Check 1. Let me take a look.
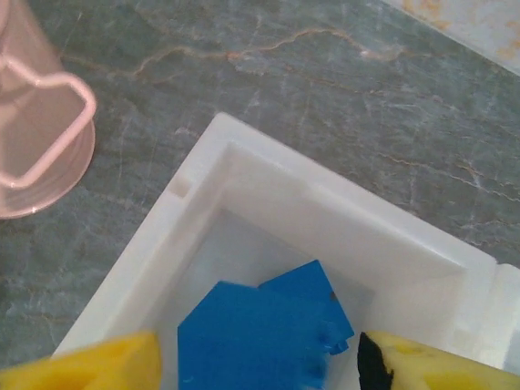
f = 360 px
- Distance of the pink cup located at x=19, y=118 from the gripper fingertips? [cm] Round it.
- 13 centimetres
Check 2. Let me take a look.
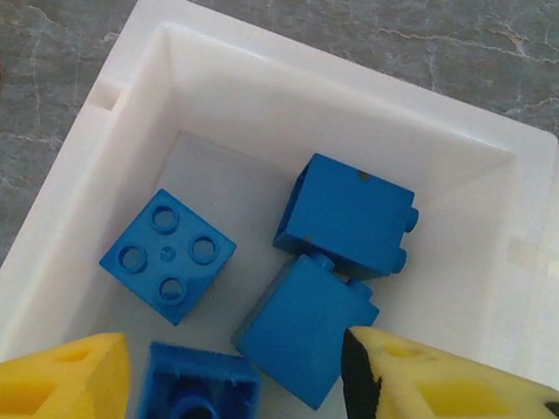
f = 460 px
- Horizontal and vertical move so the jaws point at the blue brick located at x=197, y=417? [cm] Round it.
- 1 centimetre to the left, 4 centimetres down
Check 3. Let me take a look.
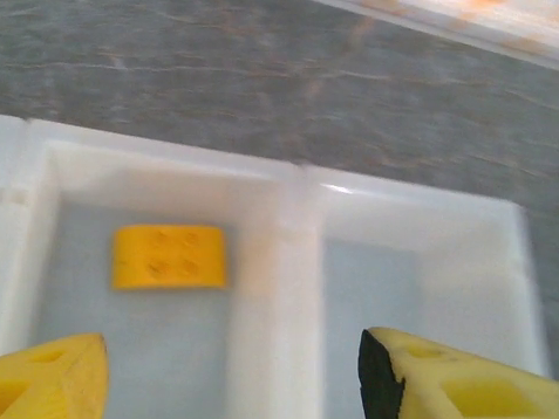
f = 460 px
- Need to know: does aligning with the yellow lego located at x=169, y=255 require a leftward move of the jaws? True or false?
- true
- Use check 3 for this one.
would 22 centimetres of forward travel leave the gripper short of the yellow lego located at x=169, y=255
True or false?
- false
